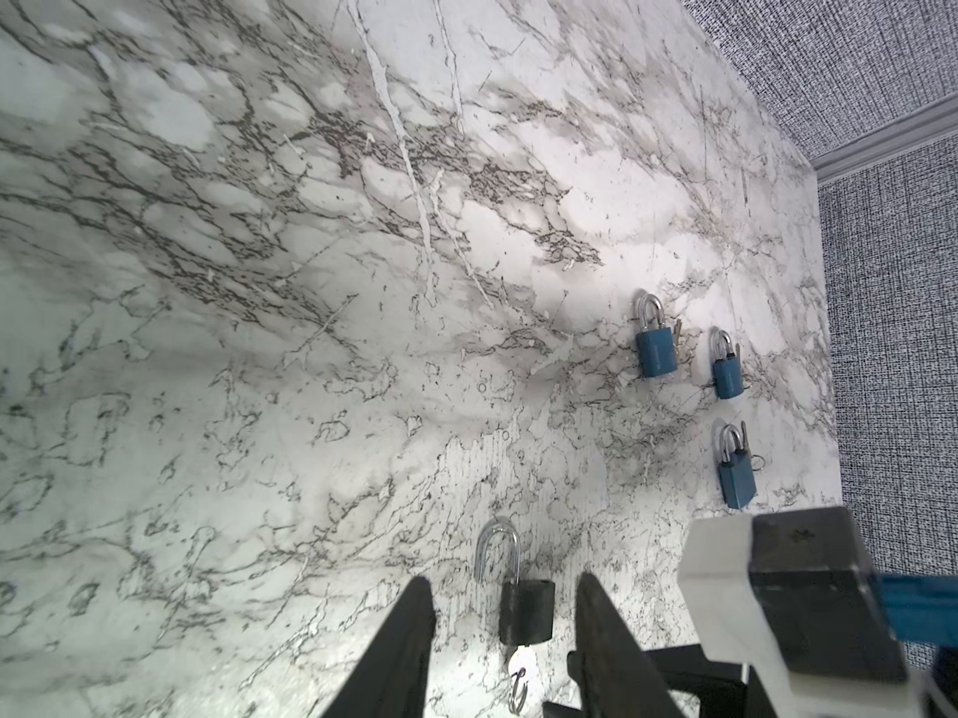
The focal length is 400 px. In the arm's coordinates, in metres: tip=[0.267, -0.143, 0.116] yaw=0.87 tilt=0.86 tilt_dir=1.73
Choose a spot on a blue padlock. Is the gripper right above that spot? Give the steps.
Blue padlock: at (654, 340)
Where the gripper would land: (347, 520)
Offset right in the image ≈ 0.227 m
Offset up in the image ≈ 0.104 m
Image right, in the arm's axes = (cos(yaw), sin(yaw)) = (cos(0.87), sin(0.87)) = (0.645, 0.764)
Image up, in the arm's axes = (-sin(yaw), cos(yaw)) = (-0.764, 0.645)
Move = offset right * image right + offset up * image up = 0.227 * (0.645, 0.764) + 0.104 * (-0.764, 0.645) = (0.067, 0.241) m
New position = tip + move = (0.267, -0.143) + (0.067, 0.241) = (0.334, 0.098) m
Length of the move = sqrt(0.067^2 + 0.241^2) = 0.250 m
Lined up (within 0.02 m)? 0.250 >= 0.02, so no
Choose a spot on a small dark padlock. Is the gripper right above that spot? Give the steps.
Small dark padlock: at (526, 596)
Where the gripper would land: (347, 520)
Offset right in the image ≈ 0.097 m
Offset up in the image ≈ -0.048 m
Image right, in the arm's axes = (cos(yaw), sin(yaw)) = (cos(0.87), sin(0.87)) = (0.645, 0.764)
Image up, in the arm's axes = (-sin(yaw), cos(yaw)) = (-0.764, 0.645)
Move = offset right * image right + offset up * image up = 0.097 * (0.645, 0.764) + (-0.048) * (-0.764, 0.645) = (0.099, 0.043) m
New position = tip + move = (0.267, -0.143) + (0.099, 0.043) = (0.366, -0.100) m
Length of the move = sqrt(0.099^2 + 0.043^2) = 0.108 m
Lined up (within 0.02 m)? 0.108 >= 0.02, so no
